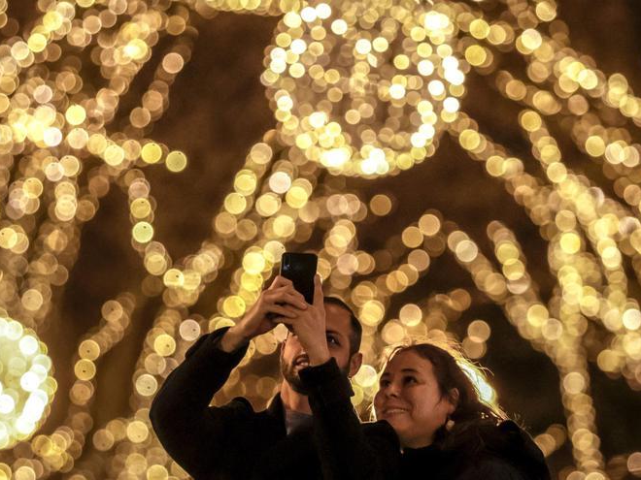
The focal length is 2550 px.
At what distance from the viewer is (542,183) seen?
14.2m

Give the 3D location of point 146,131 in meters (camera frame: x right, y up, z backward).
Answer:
(-0.99, 0.62, -14.43)

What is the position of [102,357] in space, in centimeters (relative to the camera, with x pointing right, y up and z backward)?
(-128, -69, -1498)

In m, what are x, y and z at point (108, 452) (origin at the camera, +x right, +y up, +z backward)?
(-1.17, -1.18, -14.07)

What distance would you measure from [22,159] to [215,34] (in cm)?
187

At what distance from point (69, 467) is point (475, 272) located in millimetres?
2666

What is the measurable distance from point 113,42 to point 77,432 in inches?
101

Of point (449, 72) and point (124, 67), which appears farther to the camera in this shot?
point (124, 67)

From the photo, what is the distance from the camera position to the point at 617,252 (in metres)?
13.7

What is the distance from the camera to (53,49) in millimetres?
12912

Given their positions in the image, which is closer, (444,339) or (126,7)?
(444,339)

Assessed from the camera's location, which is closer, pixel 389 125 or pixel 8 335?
pixel 389 125

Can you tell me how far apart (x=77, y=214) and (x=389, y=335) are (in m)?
1.92

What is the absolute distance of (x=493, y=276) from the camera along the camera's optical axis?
14.8m

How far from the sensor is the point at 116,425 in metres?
14.4

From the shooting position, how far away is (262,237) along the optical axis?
44.6 feet

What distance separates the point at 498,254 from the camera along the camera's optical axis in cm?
1472

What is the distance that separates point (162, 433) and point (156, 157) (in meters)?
9.69

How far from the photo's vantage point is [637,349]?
1393 centimetres

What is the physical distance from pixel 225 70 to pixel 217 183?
702 mm

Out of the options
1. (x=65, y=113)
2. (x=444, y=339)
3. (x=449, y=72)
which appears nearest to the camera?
(x=444, y=339)

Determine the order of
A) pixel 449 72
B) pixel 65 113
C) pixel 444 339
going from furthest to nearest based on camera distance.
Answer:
pixel 65 113 > pixel 449 72 > pixel 444 339

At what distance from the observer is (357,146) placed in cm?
933
